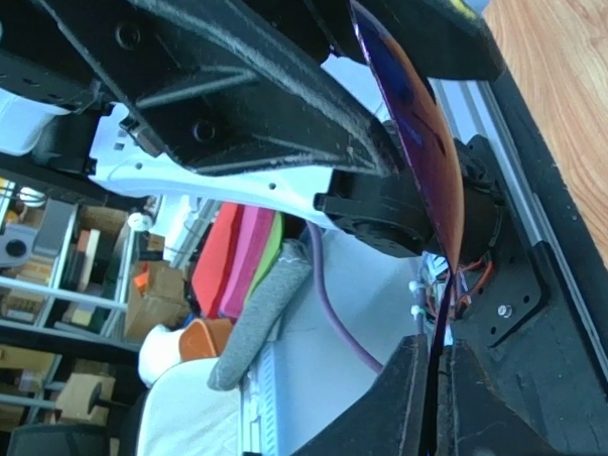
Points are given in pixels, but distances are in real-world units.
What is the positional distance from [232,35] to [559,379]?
1.175 ft

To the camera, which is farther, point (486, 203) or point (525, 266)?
point (486, 203)

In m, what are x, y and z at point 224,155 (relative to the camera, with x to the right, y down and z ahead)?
(-0.021, -0.020, 0.191)

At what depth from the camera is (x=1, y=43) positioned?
286 millimetres

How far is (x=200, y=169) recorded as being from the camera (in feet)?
0.630

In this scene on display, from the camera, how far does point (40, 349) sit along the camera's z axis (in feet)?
15.747

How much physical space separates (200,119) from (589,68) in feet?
1.303

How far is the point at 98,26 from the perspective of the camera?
17.6 cm

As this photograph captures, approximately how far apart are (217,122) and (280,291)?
2.319 feet

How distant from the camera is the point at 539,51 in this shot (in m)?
0.551

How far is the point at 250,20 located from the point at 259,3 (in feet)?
0.142

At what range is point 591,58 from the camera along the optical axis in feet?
1.592

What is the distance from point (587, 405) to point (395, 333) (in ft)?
0.877

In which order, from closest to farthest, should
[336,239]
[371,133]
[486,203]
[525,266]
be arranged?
[371,133]
[525,266]
[486,203]
[336,239]

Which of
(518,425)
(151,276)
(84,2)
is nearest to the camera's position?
(518,425)

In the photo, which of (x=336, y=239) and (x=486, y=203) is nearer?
(x=486, y=203)

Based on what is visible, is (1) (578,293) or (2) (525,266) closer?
(1) (578,293)

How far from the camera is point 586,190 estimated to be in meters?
0.450

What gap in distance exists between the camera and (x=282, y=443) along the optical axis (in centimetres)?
80.6

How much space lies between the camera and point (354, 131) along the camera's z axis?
13.9cm

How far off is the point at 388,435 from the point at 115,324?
187.09 inches

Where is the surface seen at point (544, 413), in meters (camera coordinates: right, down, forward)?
(0.164, 0.127, 0.417)

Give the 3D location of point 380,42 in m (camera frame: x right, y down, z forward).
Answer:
(0.017, -0.040, 0.145)
